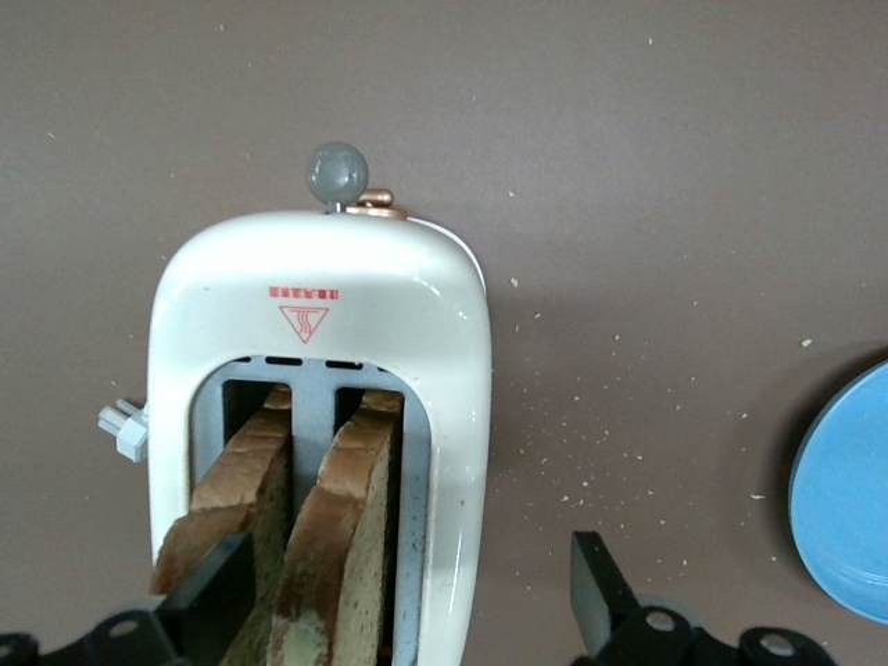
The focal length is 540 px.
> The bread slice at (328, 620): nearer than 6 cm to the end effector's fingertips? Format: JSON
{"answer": true}
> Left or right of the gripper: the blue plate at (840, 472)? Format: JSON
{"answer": "right"}
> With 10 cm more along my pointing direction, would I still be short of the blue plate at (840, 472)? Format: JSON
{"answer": true}
